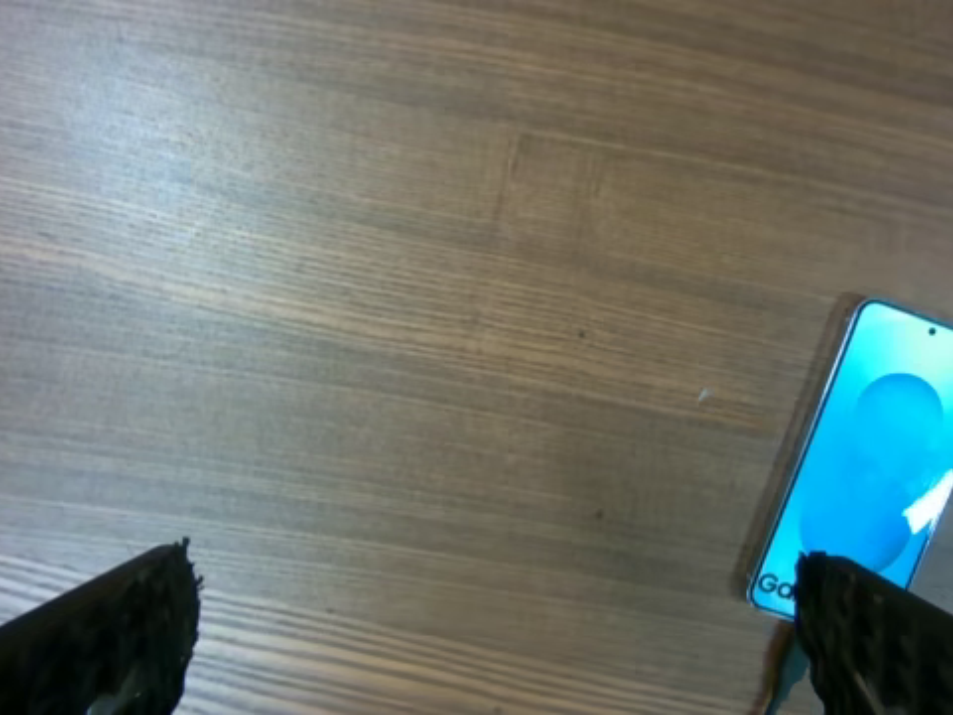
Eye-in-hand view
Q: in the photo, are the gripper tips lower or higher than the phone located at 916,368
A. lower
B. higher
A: A
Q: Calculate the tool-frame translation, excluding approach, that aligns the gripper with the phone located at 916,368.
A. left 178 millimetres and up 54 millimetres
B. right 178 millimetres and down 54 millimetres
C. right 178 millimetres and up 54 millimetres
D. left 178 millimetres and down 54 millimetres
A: B
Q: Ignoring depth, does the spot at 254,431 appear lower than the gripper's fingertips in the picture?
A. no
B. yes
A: A
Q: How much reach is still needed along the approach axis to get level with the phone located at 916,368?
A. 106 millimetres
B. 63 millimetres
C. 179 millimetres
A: C
